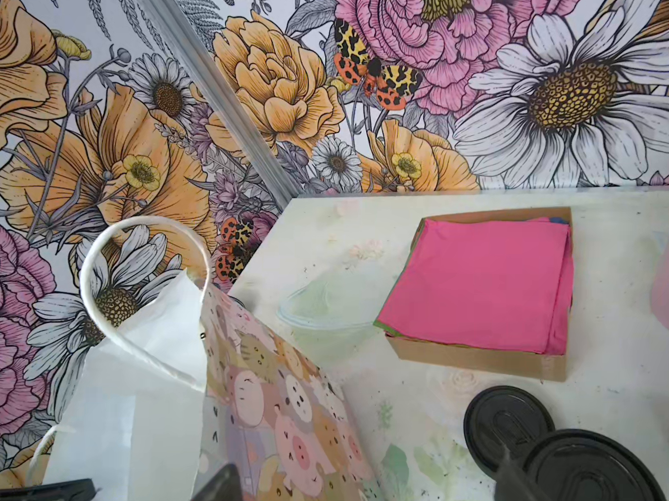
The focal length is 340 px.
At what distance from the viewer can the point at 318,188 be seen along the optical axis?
84.5 centimetres

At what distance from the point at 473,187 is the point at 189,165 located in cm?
56.1

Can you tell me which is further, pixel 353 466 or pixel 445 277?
pixel 445 277

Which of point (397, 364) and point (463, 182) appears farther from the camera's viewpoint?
point (463, 182)

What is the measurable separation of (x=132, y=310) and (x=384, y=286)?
0.465 meters

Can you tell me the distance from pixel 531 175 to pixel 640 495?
473 mm

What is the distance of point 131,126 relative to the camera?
2.148ft

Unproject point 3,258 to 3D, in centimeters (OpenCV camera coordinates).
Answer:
(-46.7, 1.4, 53.4)

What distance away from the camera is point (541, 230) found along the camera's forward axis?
42.7 cm

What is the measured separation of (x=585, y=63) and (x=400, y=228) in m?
0.338

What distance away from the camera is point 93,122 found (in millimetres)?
614

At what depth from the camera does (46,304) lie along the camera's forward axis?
56.9cm

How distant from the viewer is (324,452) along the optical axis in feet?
0.951

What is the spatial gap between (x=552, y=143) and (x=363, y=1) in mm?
339

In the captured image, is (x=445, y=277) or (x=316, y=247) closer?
(x=445, y=277)

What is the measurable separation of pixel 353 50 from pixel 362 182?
250 millimetres

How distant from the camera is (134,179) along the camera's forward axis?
2.162 feet

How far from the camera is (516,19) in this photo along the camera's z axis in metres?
0.430

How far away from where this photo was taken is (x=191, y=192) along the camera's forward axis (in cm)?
73.7

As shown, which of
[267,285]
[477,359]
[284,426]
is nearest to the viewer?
[284,426]

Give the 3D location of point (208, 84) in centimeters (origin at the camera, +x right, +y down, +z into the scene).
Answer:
(-24.9, -30.8, 74.7)

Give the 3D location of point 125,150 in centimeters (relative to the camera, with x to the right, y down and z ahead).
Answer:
(-35.8, -15.8, 64.7)

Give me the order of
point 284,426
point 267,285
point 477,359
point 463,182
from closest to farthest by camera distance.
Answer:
point 284,426 < point 477,359 < point 463,182 < point 267,285
